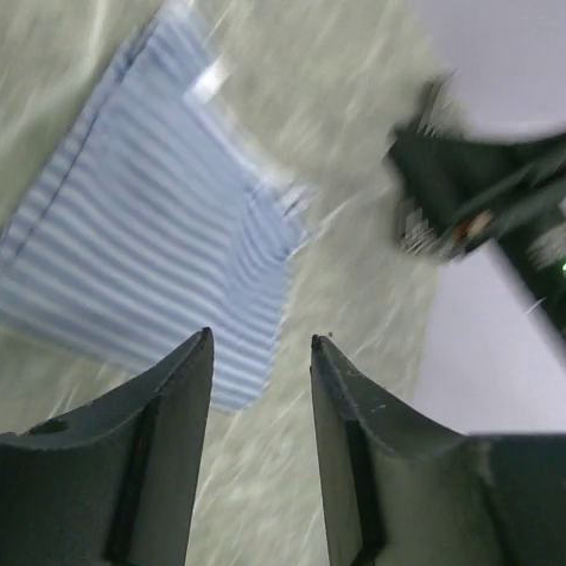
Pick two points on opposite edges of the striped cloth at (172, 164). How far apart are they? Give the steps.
Actual span: about 20.9 cm
Endpoints: (99, 358), (213, 58)
Span in pixels = sqrt((213 - 99)^2 + (358 - 58)^2) = 321 px
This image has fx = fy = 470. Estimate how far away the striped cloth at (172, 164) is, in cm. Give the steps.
Depth = focal length * actual span / span in pixels = 470 * 20.9 / 321 = 30.6 cm
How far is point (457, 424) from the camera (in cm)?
72.5
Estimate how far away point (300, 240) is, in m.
0.428
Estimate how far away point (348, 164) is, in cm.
47.5
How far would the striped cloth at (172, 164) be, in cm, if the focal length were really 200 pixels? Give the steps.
Depth = focal length * actual span / span in pixels = 200 * 20.9 / 321 = 13.0 cm
